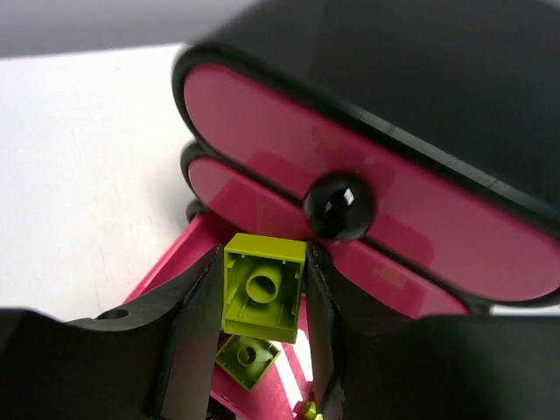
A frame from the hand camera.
A graduated filter darkens the photo progressively toward its bottom edge. Which of the black knob or the lime yellow-green lego at column 263, row 287 gets darkened more?
the lime yellow-green lego
Should a rope on the open bottom pink drawer at column 179, row 254 be pulled rightwards to centre it in the frame?
yes
